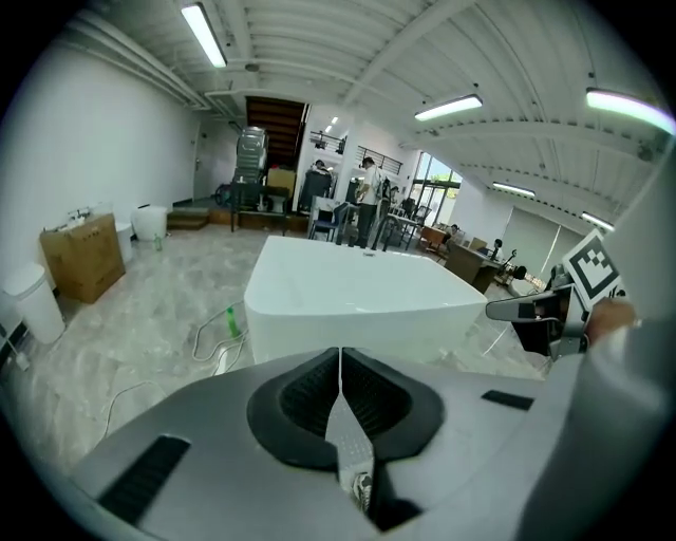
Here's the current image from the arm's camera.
Taking depth into account, what's the distance between the bathtub seen at 359,292 and the spot at pixel 231,217? In inches, please. Digits only. 109.8
What distance separates the spot at pixel 232,368 from the camera? In inches, please. Digits only. 27.6
Could you check if the bathtub seen at 359,292 is closer to the camera than 50in? Reply YES or NO. YES.
